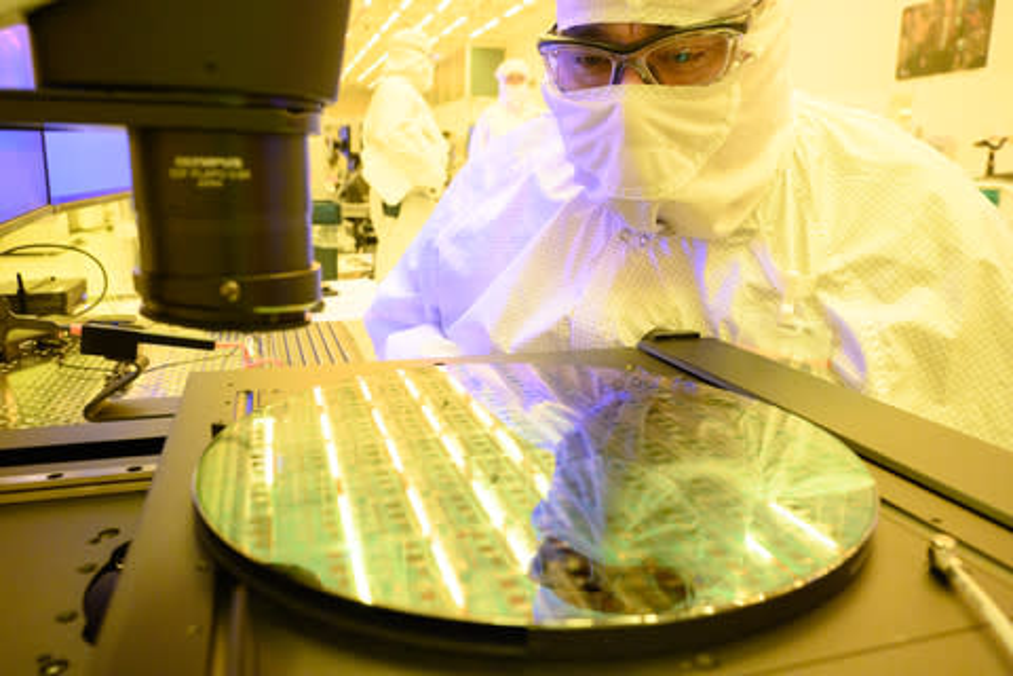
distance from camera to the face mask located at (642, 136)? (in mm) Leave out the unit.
779

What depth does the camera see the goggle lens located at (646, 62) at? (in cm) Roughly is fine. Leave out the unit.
78

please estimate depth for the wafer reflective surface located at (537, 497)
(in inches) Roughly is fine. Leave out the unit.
19

